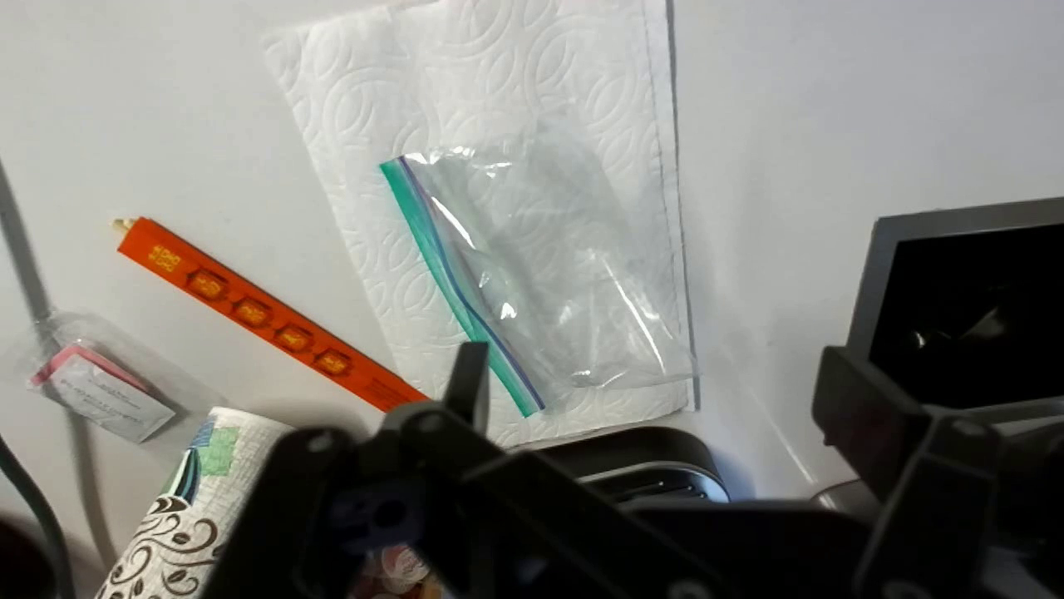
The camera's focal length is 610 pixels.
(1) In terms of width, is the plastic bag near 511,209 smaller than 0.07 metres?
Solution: No.
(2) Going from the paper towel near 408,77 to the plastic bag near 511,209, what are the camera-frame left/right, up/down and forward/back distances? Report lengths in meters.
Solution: 0.048 metres to the right, then 0.057 metres down, then 0.040 metres forward.
